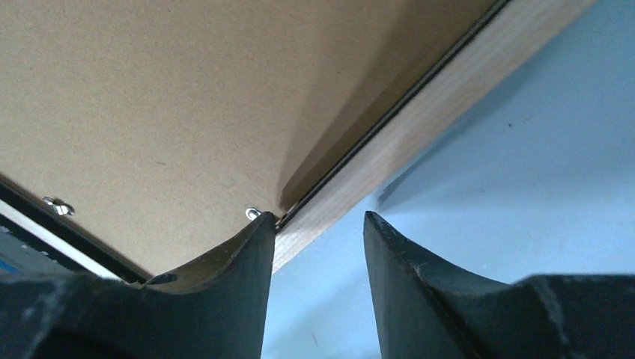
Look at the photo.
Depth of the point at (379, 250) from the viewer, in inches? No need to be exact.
approximately 4 in
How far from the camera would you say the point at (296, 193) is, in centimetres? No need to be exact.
approximately 15 cm
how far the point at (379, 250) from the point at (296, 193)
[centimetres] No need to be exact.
approximately 6 cm
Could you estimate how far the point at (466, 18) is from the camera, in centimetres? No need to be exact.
approximately 10 cm
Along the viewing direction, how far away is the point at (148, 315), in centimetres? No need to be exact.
approximately 5 cm
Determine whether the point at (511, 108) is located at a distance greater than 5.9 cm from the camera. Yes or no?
yes
